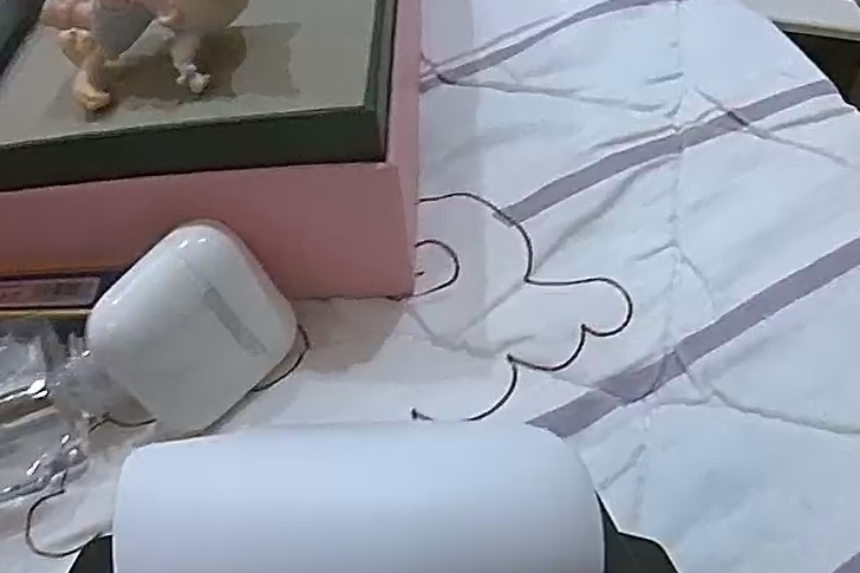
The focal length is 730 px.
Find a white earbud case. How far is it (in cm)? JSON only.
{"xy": [194, 334], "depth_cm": 15.6}
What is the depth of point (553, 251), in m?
0.185
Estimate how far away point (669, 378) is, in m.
0.160
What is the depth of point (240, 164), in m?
0.153
